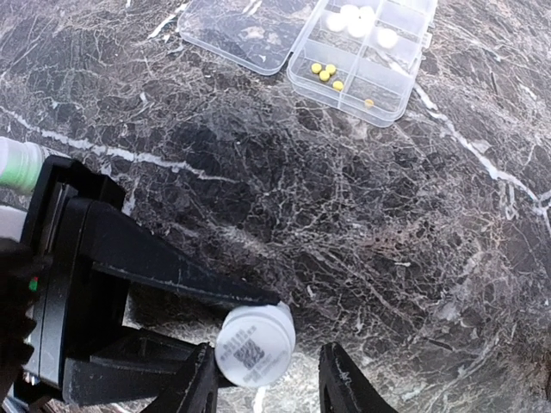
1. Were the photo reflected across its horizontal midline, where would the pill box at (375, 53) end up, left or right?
right
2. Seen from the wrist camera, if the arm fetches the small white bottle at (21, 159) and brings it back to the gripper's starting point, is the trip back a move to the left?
no
